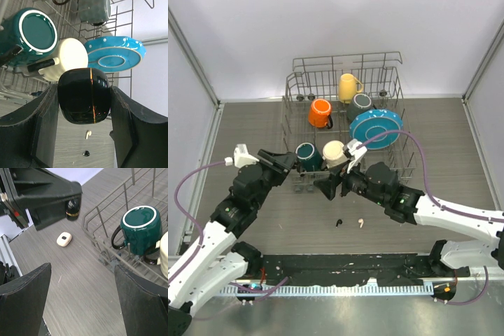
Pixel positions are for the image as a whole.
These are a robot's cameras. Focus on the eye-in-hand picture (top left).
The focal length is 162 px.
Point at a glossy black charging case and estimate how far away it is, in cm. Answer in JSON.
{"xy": [84, 96], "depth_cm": 13.3}
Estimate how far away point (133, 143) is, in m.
0.078
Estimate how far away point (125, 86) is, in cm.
92.8
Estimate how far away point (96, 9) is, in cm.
47.5
